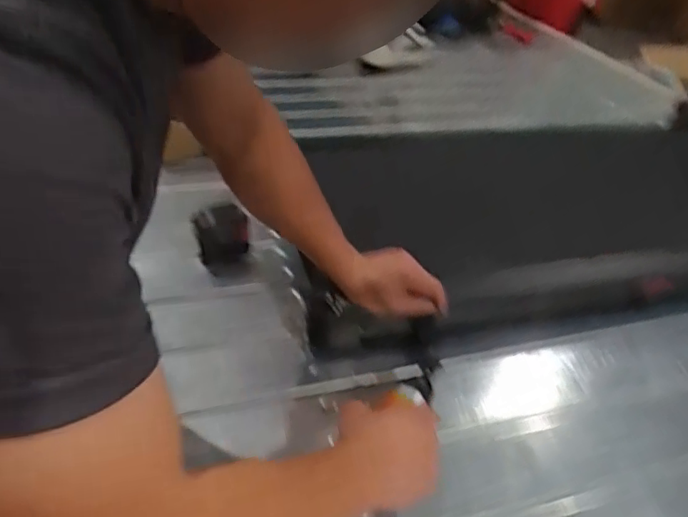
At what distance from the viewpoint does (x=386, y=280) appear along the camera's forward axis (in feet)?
2.30

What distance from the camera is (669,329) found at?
83.6 centimetres

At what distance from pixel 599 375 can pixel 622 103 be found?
122.5 cm

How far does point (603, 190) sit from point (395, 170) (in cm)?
47.7

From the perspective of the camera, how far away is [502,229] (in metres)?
1.28

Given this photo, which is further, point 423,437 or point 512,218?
point 512,218

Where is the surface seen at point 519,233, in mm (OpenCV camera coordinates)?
(396, -57, 1289)

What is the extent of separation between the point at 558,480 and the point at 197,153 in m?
0.83

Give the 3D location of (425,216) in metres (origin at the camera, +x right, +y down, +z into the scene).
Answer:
(0.176, -0.092, 1.240)

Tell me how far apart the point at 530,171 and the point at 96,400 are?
114.2cm

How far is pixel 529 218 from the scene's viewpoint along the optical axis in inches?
50.26

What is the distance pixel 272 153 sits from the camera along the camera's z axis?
618mm

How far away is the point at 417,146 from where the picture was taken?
3.818 ft

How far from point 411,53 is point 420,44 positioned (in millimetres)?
52

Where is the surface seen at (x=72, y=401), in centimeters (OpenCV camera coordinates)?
(-11.4, 6.0, 24.0)

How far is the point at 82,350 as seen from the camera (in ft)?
0.75

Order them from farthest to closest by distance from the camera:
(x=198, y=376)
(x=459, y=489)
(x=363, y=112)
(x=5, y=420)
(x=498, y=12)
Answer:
(x=498, y=12)
(x=363, y=112)
(x=198, y=376)
(x=459, y=489)
(x=5, y=420)

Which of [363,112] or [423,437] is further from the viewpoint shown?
[363,112]

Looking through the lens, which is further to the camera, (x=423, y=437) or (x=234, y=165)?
(x=234, y=165)

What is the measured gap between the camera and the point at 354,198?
119.1 cm

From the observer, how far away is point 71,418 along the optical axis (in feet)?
0.80

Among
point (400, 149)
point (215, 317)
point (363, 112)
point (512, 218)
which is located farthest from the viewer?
point (363, 112)

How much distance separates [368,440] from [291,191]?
31.6 cm
